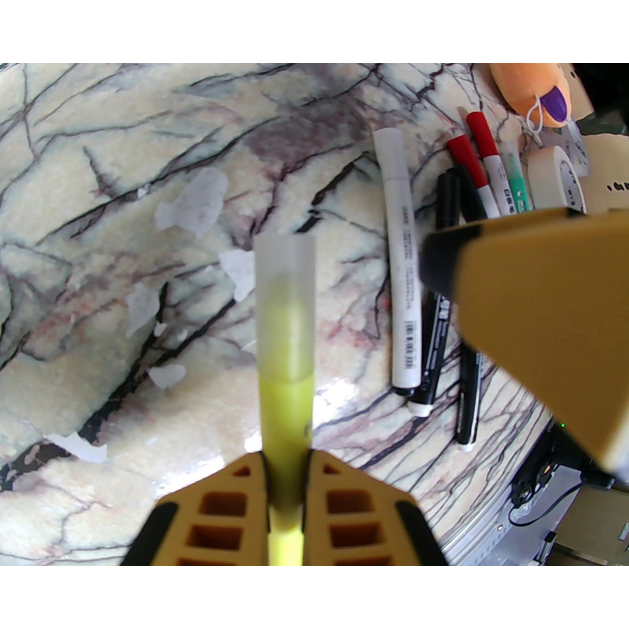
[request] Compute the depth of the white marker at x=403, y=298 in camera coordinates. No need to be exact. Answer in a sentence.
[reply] Seen from the camera, the white marker at x=403, y=298 lies at a depth of 0.16 m.
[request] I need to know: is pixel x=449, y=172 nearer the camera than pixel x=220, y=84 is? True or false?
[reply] False
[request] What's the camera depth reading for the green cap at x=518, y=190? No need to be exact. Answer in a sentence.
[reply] In this image, the depth of the green cap at x=518, y=190 is roughly 0.21 m.
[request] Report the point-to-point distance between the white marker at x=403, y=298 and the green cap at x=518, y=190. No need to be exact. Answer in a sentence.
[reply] The straight-line distance between the white marker at x=403, y=298 and the green cap at x=518, y=190 is 0.17 m.
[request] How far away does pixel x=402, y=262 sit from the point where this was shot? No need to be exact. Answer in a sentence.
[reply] Relative to the camera, pixel x=402, y=262 sits at a depth of 0.15 m.
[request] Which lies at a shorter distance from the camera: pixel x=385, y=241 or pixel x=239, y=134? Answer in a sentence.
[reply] Of pixel x=385, y=241 and pixel x=239, y=134, the lower depth value goes to pixel x=239, y=134.
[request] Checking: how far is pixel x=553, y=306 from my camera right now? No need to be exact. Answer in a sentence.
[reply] The z-distance from the camera to pixel x=553, y=306 is 0.03 m.
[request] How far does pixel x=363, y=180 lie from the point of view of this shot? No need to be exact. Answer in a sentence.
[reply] The distance between the lens and pixel x=363, y=180 is 0.16 m.
